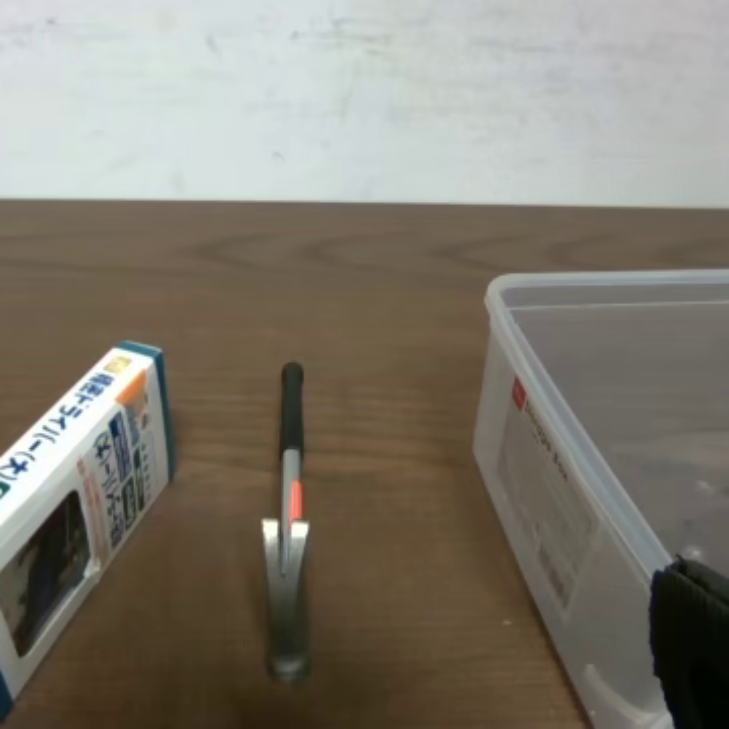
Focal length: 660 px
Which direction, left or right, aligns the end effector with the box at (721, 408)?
right
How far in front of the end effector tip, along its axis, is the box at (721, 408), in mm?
253
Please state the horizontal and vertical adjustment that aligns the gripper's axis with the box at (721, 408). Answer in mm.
226 to the right, 113 down
